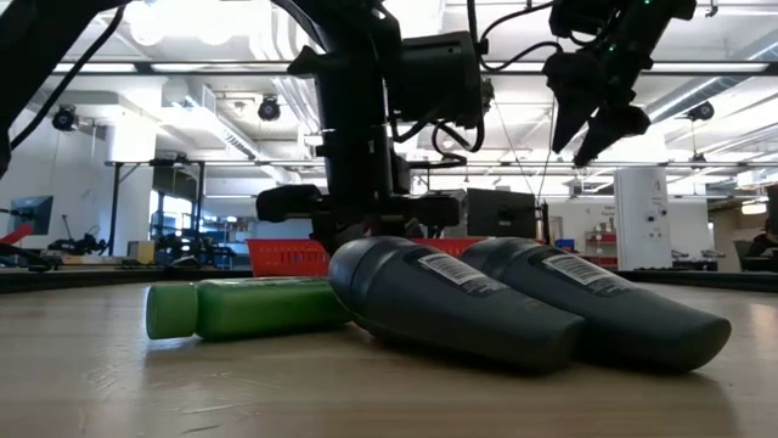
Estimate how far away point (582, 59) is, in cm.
43.3
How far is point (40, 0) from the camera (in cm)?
35.9
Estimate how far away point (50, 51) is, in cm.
38.3
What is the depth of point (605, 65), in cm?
48.0
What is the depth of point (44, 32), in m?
0.369
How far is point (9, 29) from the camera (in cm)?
35.9
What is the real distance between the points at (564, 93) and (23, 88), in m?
0.574
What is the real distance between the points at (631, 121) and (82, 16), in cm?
66.1
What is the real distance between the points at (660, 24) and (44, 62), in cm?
66.3
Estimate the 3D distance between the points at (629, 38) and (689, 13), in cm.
7.3
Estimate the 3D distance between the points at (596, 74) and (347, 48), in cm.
28.4
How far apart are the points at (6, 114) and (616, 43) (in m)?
0.661
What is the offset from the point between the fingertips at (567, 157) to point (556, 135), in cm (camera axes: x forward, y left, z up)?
-2.3, 2.4, 2.4
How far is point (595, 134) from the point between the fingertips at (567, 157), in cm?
5.6
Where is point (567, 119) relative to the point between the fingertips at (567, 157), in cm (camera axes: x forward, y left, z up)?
-3.5, 1.6, 4.1
